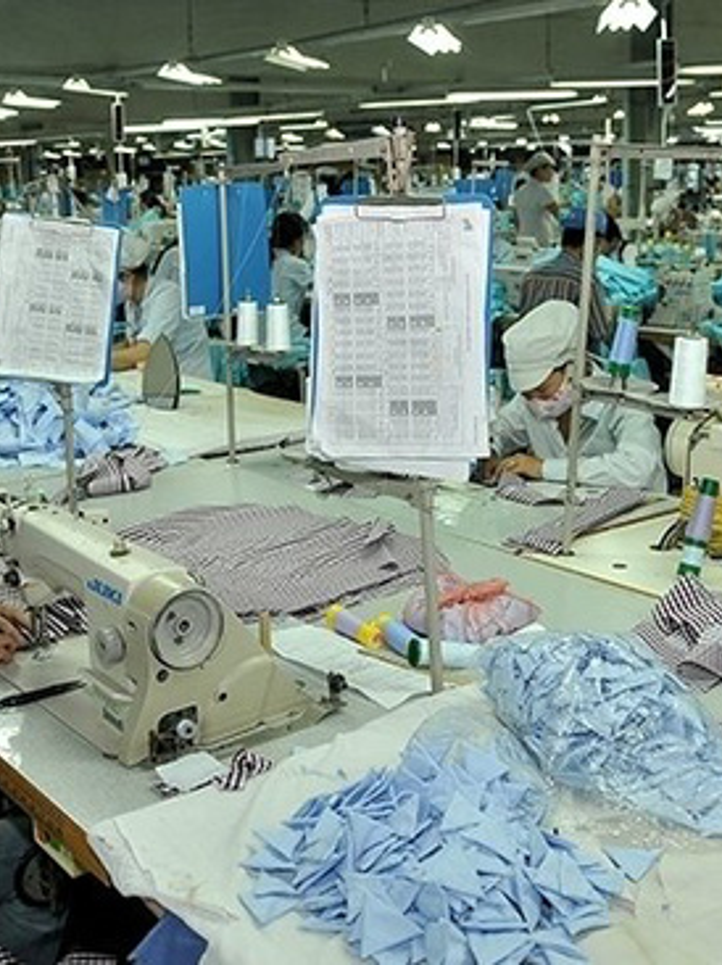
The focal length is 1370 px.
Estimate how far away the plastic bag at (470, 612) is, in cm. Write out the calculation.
Endpoints: (404, 604), (539, 615)
Real span ~ 27.6 cm
Apparent span = sqrt((539 - 404)**2 + (615 - 604)**2) = 135 px
Distance = focal length * real span / apparent span = 1370 * 27.6 / 135 = 280.1 cm
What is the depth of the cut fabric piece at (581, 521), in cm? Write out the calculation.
Endpoints: (525, 550), (642, 490)
Real span ~ 33.6 cm
Apparent span = sqrt((642 - 525)**2 + (550 - 490)**2) = 131 px
Distance = focal length * real span / apparent span = 1370 * 33.6 / 131 = 351.4 cm
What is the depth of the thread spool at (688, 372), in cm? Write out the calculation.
Endpoints: (693, 335), (688, 409)
Real span ~ 16.6 cm
Apparent span = sqrt((693 - 688)**2 + (409 - 335)**2) = 74 px
Distance = focal length * real span / apparent span = 1370 * 16.6 / 74 = 307.3 cm
